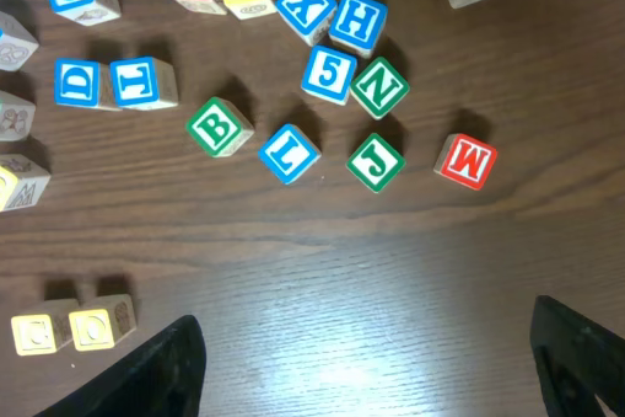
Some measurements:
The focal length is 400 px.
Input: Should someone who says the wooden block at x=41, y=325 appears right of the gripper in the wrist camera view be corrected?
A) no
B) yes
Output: B) yes
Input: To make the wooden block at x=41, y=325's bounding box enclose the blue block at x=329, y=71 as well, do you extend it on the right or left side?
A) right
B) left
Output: A) right
